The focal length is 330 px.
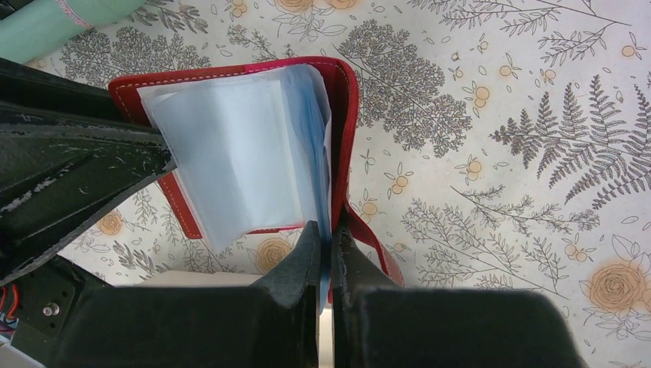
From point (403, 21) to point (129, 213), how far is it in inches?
12.16

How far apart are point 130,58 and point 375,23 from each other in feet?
0.742

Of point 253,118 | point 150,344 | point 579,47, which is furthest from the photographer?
point 579,47

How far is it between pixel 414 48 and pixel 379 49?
2.8cm

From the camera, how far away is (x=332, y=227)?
12.4 centimetres

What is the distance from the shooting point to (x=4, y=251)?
0.122 m

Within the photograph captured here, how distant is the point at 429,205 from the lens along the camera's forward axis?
0.285 m

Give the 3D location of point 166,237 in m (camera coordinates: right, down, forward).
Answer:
(-0.159, 0.048, 0.323)

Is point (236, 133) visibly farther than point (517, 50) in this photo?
No

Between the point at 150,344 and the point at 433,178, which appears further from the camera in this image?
the point at 433,178

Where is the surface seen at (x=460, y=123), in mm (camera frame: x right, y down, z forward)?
(109, -53, 273)

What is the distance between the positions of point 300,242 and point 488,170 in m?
0.218

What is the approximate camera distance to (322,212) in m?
0.123

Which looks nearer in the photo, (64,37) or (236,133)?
(236,133)

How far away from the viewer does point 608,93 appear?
0.256 metres

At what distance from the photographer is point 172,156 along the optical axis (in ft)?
0.486

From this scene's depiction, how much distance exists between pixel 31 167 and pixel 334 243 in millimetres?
110

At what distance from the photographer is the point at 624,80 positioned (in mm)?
253

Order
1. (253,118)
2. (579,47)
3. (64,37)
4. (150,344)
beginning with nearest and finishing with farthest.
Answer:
(150,344), (253,118), (579,47), (64,37)

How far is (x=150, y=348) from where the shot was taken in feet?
0.099

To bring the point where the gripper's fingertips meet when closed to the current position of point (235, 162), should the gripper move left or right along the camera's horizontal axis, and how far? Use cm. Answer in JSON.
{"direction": "left", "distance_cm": 4.3}

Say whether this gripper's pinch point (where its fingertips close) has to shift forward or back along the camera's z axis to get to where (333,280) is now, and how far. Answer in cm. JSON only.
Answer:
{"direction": "back", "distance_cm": 6.6}

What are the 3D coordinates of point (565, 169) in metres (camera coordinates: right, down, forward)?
(0.192, -0.015, 0.267)

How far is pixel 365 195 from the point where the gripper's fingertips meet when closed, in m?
0.146

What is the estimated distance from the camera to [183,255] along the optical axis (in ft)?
1.059

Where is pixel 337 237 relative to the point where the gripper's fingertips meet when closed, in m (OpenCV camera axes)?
(0.004, 0.000, -0.030)

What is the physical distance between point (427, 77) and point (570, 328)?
247 mm
